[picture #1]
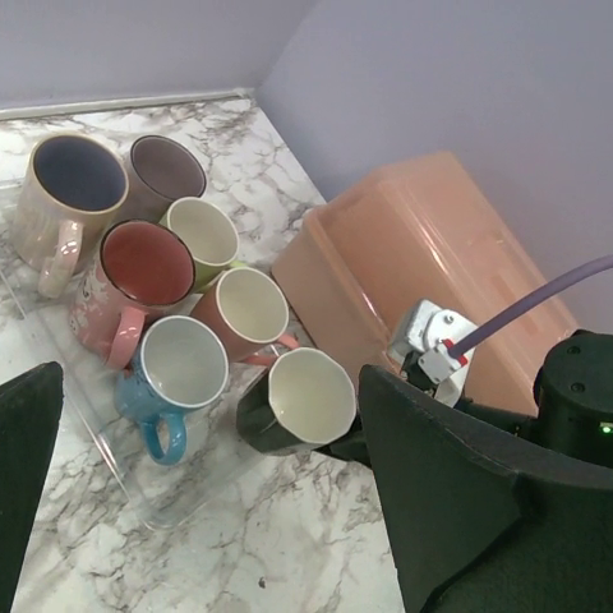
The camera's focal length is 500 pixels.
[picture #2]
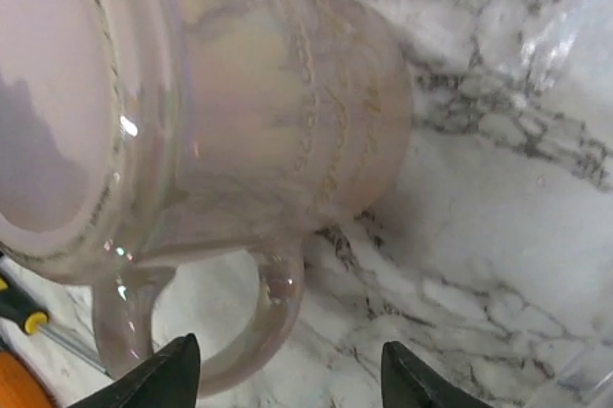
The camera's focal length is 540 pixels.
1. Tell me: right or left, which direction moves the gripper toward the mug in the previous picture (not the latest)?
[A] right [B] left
[B]
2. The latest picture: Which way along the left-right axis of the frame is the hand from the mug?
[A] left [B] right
[B]
